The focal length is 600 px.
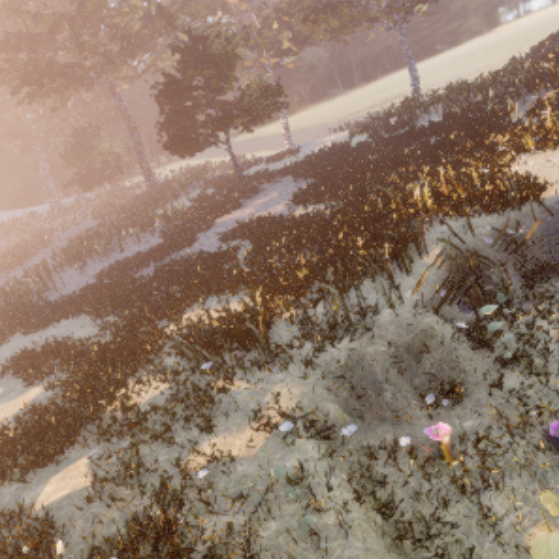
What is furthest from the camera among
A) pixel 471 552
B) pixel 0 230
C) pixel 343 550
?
pixel 0 230

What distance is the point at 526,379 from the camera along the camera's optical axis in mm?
11653

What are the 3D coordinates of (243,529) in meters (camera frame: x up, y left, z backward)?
(-3.58, 0.57, -8.83)

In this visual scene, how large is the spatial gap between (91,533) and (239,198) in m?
24.2

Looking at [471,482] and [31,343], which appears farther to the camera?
[31,343]

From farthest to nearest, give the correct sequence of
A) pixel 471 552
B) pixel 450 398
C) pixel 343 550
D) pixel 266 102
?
pixel 266 102
pixel 450 398
pixel 471 552
pixel 343 550

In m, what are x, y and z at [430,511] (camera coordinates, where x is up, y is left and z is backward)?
(-3.46, -2.19, -9.57)

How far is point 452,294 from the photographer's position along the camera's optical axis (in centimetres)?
1501

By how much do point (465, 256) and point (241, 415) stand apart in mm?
7414

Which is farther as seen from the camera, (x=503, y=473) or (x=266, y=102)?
(x=266, y=102)

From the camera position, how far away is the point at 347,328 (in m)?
13.3

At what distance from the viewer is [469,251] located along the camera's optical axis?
48.5 ft

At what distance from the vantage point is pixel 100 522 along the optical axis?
33.4 feet

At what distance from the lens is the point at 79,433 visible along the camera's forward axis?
12809 millimetres

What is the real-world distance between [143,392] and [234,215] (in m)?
16.7

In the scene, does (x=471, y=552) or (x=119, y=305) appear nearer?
(x=471, y=552)

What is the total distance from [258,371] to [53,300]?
16774mm

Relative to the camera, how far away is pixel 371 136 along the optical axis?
1378 inches

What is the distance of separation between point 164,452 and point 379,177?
16980 mm

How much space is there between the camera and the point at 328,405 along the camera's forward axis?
11954 millimetres

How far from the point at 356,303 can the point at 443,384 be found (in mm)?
2792

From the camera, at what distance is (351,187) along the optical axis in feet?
80.0

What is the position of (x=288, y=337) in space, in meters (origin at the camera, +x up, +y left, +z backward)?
(-1.35, -0.13, -14.40)
